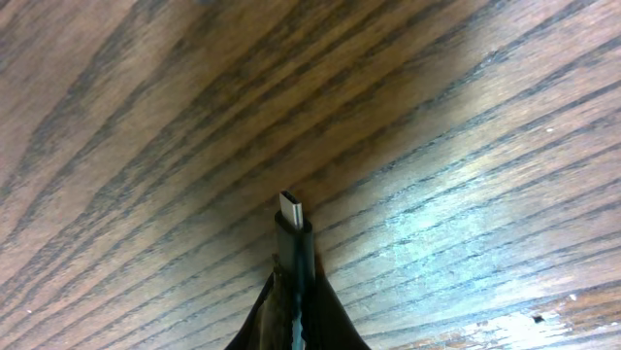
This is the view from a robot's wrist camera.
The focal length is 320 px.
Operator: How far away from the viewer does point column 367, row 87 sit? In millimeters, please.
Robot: Approximately 67 mm.
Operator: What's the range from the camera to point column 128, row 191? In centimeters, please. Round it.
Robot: Approximately 9 cm.
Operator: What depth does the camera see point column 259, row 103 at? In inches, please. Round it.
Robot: Approximately 3 in.
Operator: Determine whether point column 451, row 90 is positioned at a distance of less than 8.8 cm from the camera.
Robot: Yes.
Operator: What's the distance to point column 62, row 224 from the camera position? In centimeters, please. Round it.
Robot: Approximately 9 cm.
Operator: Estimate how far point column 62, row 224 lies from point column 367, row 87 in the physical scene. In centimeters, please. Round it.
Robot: Approximately 10 cm.
